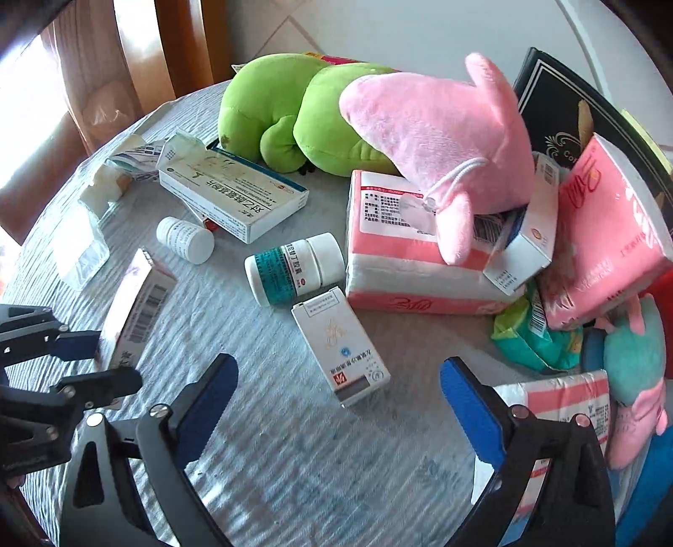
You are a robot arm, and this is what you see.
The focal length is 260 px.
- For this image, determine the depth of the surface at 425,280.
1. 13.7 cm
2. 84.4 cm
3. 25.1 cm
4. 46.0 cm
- 1.
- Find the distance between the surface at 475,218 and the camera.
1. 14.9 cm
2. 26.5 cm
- 1.
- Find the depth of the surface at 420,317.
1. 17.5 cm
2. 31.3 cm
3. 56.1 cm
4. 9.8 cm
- 1.
